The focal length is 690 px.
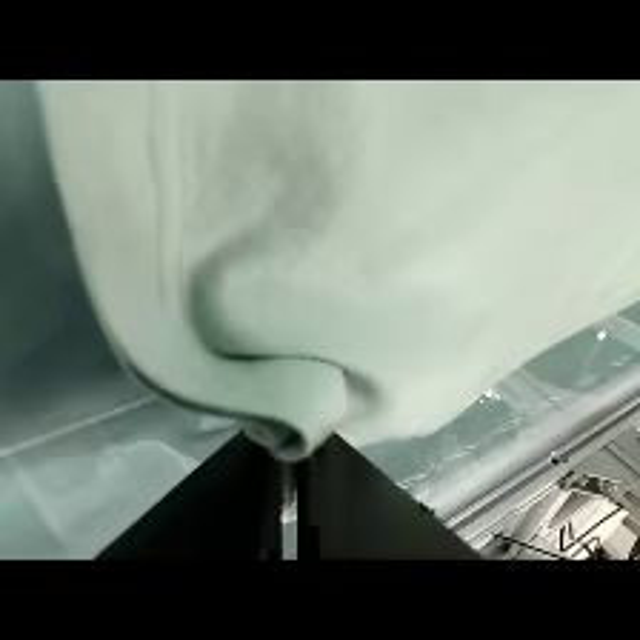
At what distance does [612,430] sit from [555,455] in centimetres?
6.3

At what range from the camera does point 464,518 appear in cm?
39.5

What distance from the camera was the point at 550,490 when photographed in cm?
43.7

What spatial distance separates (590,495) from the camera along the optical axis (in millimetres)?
450

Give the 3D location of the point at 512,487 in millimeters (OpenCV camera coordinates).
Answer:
(131, 95, 418)

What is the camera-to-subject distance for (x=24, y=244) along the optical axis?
107mm

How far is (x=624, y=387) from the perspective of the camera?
0.443 metres

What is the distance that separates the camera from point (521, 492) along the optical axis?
419 millimetres

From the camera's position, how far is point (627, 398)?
0.469 metres

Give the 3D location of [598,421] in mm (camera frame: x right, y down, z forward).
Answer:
(202, 61, 462)

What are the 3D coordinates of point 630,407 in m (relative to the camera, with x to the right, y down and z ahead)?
(0.235, 0.054, 0.485)

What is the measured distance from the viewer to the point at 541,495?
434mm

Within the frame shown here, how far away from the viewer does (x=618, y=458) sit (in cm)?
46.3
